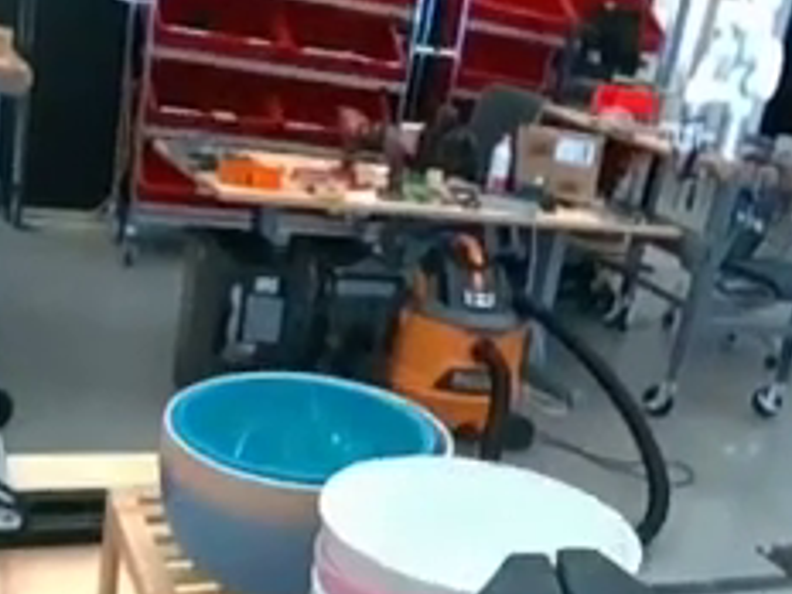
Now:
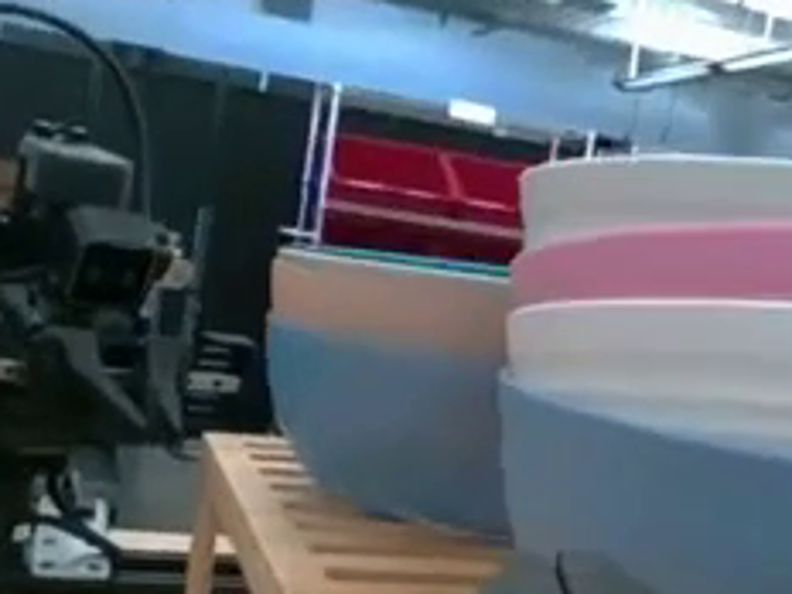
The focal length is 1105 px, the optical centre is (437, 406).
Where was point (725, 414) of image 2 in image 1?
out of view
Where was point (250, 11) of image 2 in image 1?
out of view
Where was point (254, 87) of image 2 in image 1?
out of view
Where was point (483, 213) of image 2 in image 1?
out of view
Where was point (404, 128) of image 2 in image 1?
out of view
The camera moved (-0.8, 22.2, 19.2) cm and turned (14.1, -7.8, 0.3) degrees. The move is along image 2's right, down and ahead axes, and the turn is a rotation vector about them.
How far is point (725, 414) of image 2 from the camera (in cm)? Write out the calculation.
Same point in image 1: out of view, so can't triangulate
Depth by eye: about 21.2 cm
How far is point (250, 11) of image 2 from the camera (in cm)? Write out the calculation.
Same point in image 1: out of view, so can't triangulate
Depth by eye: about 541.0 cm
